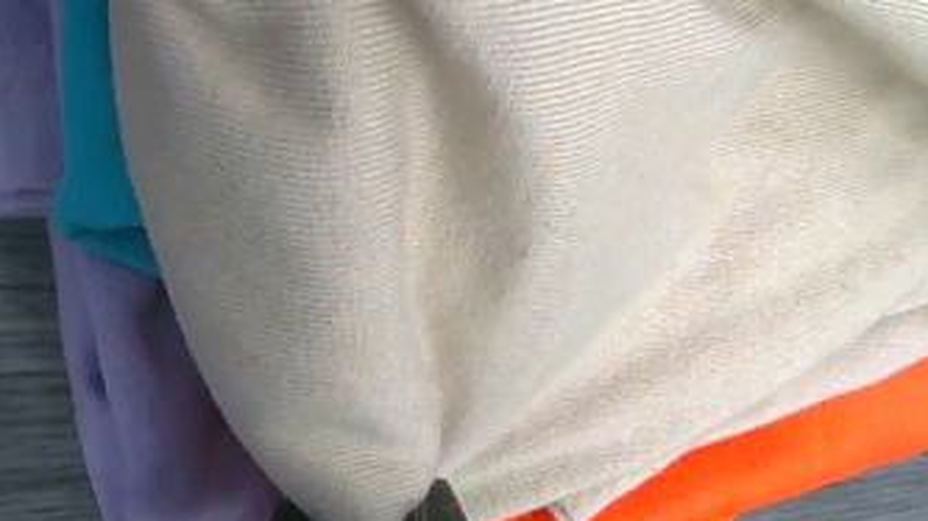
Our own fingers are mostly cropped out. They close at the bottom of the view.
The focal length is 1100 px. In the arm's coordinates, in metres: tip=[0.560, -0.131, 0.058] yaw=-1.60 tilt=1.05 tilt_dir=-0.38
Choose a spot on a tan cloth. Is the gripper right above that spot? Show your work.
Tan cloth: at (617, 65)
Going straight down, the gripper lands at: (261, 488)
Error right in the image ≈ 0.006 m
Error up in the image ≈ 0.048 m
Image right, in the arm's axes = (cos(yaw), sin(yaw)) = (cos(-1.60), sin(-1.60)) = (-0.029, -1.000)
Image up, in the arm's axes = (-sin(yaw), cos(yaw)) = (1.000, -0.029)
Move = error right * image right + error up * image up = 0.006 * (-0.029, -1.000) + 0.048 * (1.000, -0.029) = (0.048, -0.007) m
Goal = tip + move = (0.560, -0.131) + (0.048, -0.007) = (0.608, -0.138) m
Length of the move = sqrt(0.048^2 + (-0.007)^2) = 0.049 m
Lined up (within 0.02 m)? 0.049 >= 0.02, so no
